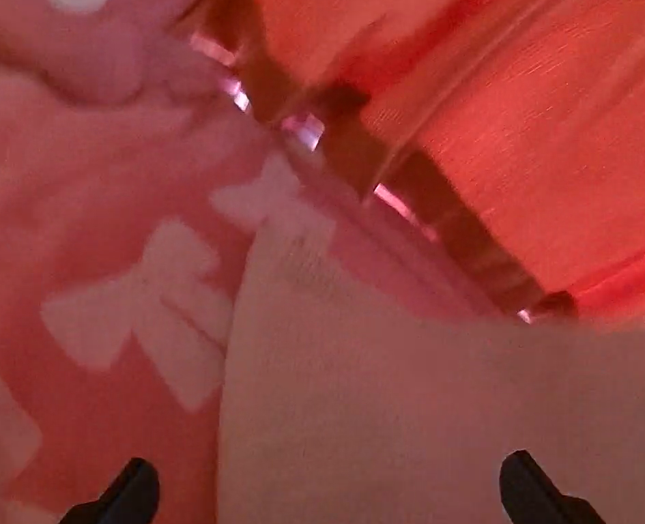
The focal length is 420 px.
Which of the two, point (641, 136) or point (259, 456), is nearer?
point (259, 456)

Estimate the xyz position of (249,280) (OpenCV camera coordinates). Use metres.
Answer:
(-0.041, 0.010, 0.237)

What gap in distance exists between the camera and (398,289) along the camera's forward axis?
1.107ft

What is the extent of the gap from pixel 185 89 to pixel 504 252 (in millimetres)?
345

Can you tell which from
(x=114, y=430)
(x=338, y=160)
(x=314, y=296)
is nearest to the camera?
(x=114, y=430)

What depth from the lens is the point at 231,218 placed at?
0.264 metres

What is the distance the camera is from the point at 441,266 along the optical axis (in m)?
0.411

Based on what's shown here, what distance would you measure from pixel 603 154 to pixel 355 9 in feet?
0.796

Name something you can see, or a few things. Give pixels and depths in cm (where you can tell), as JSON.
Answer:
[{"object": "pink pillow", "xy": [55, 28], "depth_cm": 21.7}, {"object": "white knitted garment", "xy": [431, 492]}]

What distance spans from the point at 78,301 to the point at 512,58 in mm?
338

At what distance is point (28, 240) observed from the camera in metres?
0.161

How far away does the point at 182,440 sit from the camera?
15.1cm

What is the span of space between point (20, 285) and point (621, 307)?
52.6 centimetres

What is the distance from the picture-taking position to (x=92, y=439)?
0.127 meters

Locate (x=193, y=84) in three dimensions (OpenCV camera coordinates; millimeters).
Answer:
(-110, -158, 333)

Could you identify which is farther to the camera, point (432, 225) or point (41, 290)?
point (432, 225)

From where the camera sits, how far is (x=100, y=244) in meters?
0.188

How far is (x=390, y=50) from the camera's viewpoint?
0.314 meters
